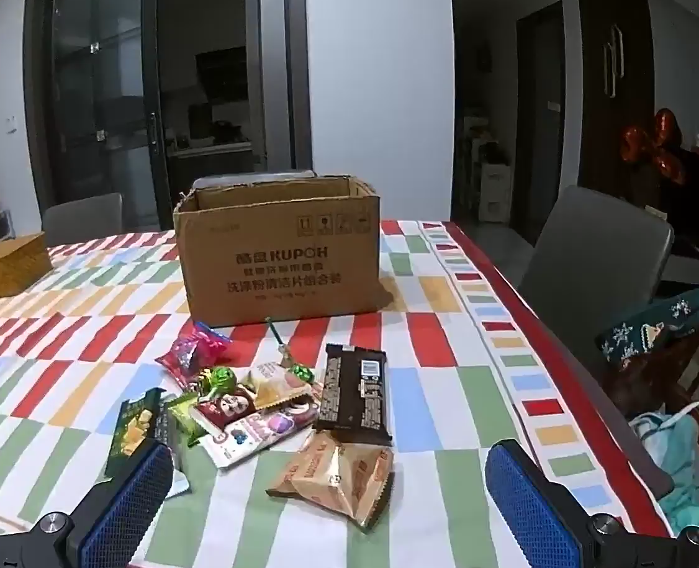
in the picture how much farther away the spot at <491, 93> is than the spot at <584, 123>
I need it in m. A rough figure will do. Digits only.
1.3

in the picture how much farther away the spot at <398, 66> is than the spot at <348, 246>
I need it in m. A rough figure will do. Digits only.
0.9

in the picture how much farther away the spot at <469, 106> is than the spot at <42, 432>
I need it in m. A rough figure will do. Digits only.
3.4

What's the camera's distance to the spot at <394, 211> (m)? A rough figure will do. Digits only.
1.6

